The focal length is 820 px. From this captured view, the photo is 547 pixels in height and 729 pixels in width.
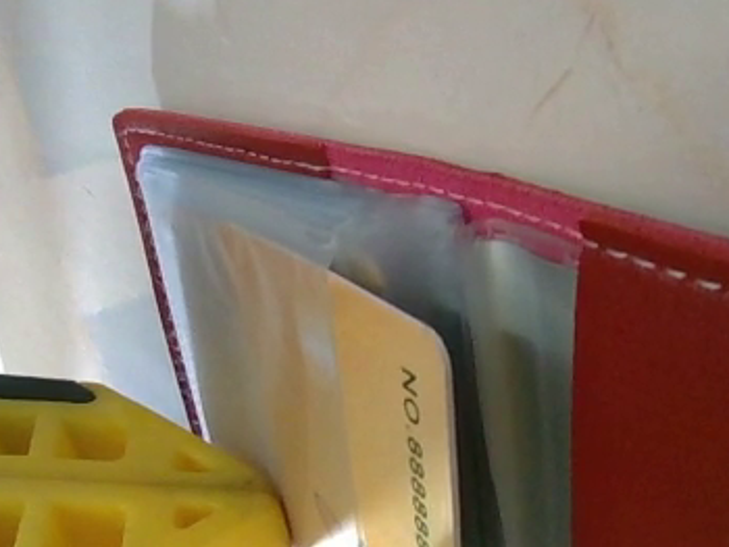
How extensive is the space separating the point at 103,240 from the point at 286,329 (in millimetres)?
104

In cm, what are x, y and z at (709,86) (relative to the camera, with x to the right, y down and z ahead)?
(2.6, -1.4, 6.1)

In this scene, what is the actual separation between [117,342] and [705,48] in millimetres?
182

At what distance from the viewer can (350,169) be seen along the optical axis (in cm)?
9.9

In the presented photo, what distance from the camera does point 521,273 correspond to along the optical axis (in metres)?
0.080

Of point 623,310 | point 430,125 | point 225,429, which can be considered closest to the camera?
point 623,310

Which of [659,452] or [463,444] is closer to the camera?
[659,452]

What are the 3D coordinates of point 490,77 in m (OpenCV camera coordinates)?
(0.012, -0.019, 0.080)

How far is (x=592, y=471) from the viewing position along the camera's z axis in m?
0.076

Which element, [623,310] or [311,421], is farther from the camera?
[311,421]

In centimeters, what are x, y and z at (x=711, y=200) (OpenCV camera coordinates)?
(2.8, -0.6, 6.4)

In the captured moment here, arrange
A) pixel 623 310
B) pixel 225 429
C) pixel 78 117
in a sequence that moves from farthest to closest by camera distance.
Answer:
pixel 78 117
pixel 225 429
pixel 623 310

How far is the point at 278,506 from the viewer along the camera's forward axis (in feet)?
0.410

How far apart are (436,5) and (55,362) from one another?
24.0 cm

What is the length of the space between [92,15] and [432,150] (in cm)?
9.0

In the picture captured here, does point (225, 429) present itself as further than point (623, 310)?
Yes

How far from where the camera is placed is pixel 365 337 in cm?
8.5

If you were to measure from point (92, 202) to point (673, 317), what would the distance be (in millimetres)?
154

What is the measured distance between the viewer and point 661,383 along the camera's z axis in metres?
0.067

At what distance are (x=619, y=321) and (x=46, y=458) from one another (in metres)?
0.091

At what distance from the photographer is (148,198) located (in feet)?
0.439

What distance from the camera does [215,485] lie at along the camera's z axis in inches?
4.91

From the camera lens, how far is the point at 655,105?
0.066 m
